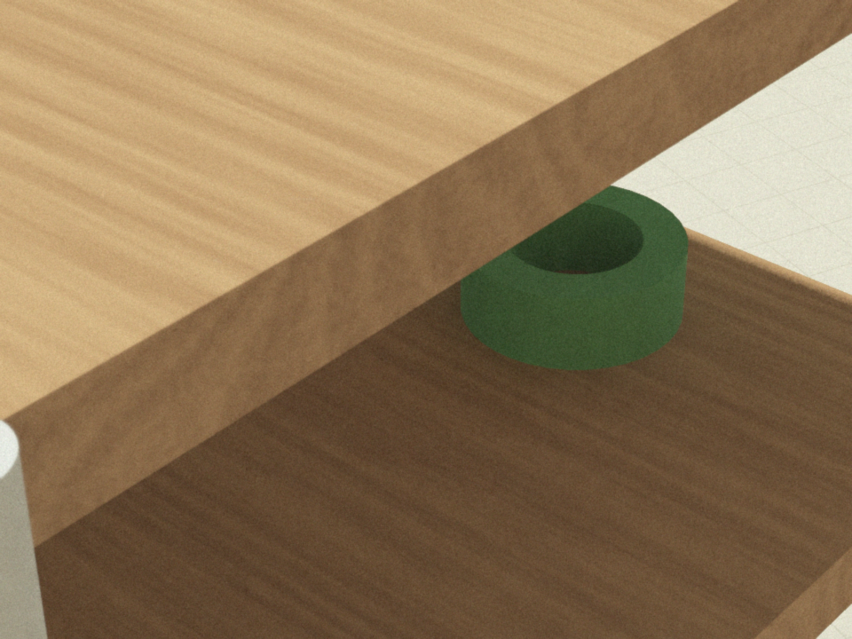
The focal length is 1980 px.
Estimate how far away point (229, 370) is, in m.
0.22
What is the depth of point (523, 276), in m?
0.44
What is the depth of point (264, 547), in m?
0.40
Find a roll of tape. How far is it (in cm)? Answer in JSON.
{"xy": [584, 304], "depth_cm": 43.6}
